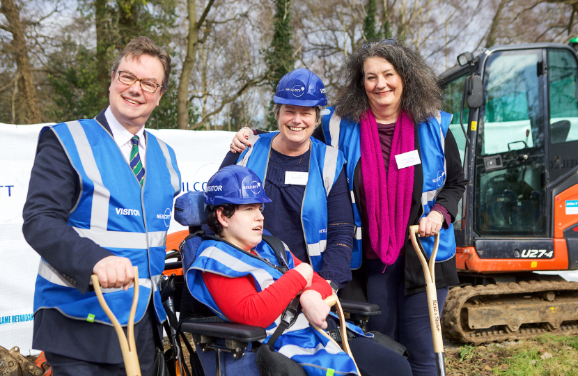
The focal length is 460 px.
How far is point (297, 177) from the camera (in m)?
2.604
